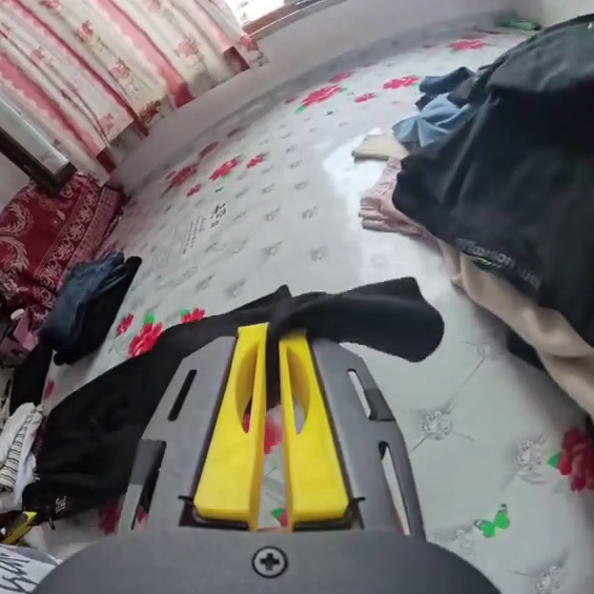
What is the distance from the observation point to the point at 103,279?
2.874ft

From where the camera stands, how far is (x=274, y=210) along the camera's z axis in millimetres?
804

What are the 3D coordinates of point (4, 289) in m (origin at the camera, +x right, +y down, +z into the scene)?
(-1.474, -0.091, 1.037)

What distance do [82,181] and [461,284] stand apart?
217.2cm

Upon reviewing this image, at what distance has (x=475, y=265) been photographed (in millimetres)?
352

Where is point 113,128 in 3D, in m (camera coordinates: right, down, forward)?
(-1.132, -1.133, 1.520)

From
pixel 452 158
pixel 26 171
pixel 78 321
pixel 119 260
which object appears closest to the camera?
pixel 452 158

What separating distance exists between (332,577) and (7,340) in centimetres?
174.7

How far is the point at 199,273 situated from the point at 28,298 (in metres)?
1.119

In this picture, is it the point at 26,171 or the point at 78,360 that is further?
the point at 26,171

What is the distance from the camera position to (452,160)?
414mm

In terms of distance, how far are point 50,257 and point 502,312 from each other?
1.873 meters

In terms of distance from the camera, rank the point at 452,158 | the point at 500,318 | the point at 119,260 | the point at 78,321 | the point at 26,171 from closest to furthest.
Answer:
1. the point at 500,318
2. the point at 452,158
3. the point at 78,321
4. the point at 119,260
5. the point at 26,171

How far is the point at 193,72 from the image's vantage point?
142.2 centimetres

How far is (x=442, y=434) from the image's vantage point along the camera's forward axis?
320 millimetres

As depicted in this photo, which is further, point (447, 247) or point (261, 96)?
point (261, 96)

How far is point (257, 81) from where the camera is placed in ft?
5.133

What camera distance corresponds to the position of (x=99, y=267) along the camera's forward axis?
892 millimetres

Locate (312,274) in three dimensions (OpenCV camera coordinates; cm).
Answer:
(3.2, -4.4, 58.8)

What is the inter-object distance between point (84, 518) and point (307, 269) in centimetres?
78.8

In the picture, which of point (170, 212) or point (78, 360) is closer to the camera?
point (78, 360)

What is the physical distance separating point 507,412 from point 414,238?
0.334 meters

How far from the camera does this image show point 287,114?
1.319m
